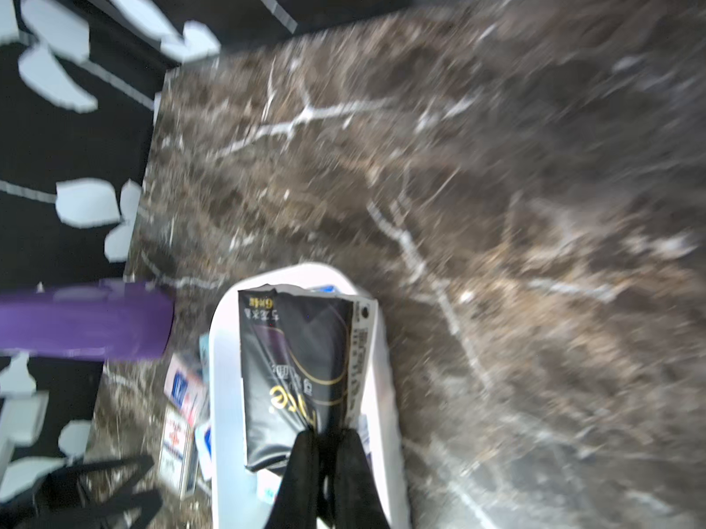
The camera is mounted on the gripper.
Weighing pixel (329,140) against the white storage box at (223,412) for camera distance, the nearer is the white storage box at (223,412).
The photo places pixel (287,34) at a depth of 36.9 cm.
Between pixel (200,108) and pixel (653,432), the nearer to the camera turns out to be pixel (653,432).
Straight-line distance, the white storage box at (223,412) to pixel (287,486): 23.3 cm.
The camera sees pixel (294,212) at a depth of 32.2 cm.
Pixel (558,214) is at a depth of 21.3 cm.
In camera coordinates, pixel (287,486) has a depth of 6.5 cm.
